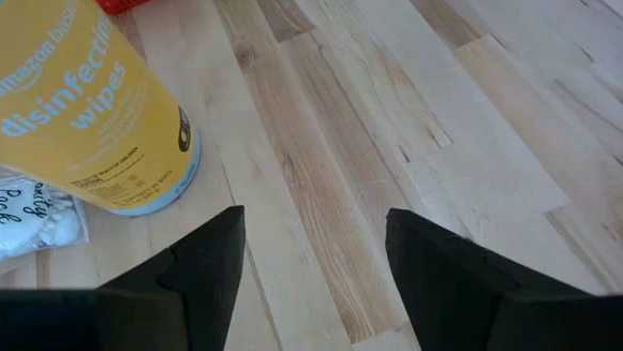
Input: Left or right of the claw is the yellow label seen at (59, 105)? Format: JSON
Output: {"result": "left"}
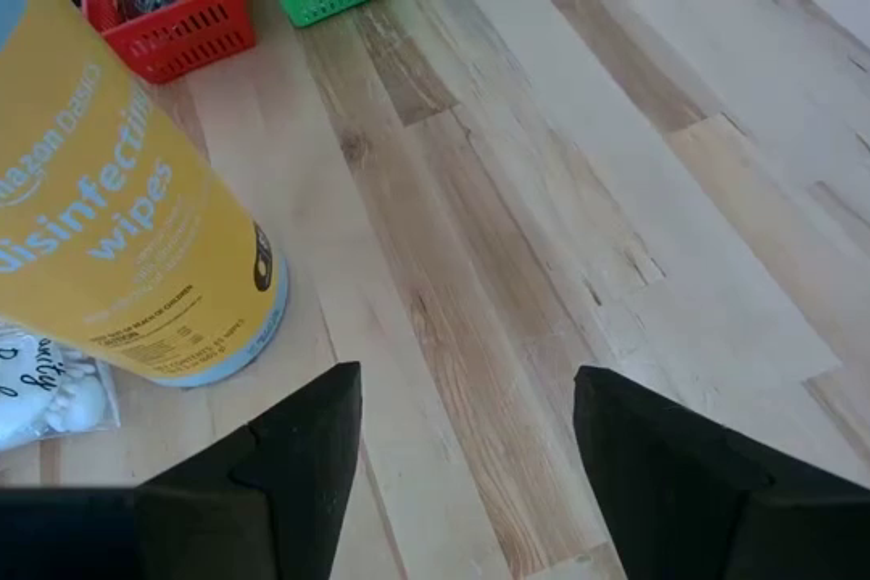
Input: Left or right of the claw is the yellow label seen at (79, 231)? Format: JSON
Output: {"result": "left"}
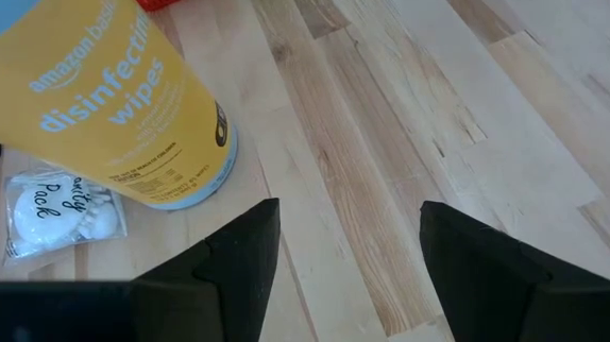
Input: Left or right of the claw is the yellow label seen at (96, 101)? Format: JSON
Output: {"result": "left"}
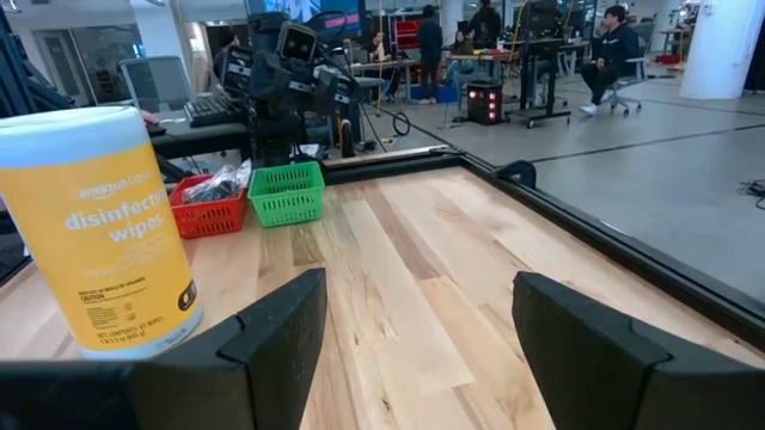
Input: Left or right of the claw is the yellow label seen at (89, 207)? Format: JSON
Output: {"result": "left"}
